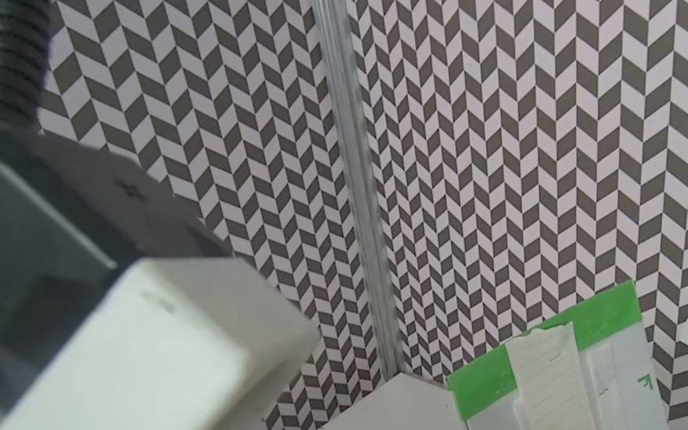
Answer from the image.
### Tell me whether the spot at pixel [13, 226] is closer to the camera than the spot at pixel [222, 189].
yes

### Along the viewing direction, how far away is the spot at pixel [619, 347]? Answer in cm. Number only.
38.2

### Estimate depth: the spot at pixel [375, 198]. Answer in cm. Number only.
82.8

### How much distance separates the camera from the spot at pixel [45, 246]? Answer in cm. Number only.
7.4

### Checking: how far is the spot at pixel [132, 65] from my camera right now? Answer in cm. Number only.
64.2

### Give me the depth of the spot at pixel [395, 41]. Answer in cm. Number only.
71.8

### Calculate the distance from the spot at pixel [45, 246] to the spot at pixel [13, 226]. Answer in cm. Number only.
0.4

